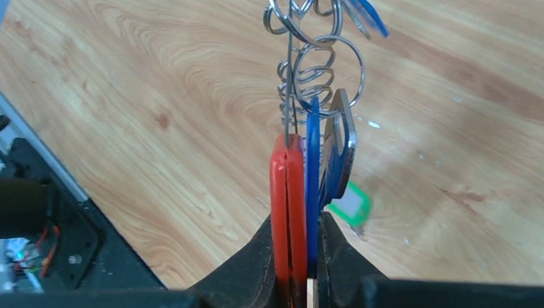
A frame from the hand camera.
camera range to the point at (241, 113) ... 319 mm.
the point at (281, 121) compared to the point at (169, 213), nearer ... The point at (281, 121).
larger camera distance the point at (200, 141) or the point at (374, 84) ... The point at (200, 141).
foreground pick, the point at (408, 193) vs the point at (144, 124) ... The point at (408, 193).
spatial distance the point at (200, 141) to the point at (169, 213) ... 71 mm.
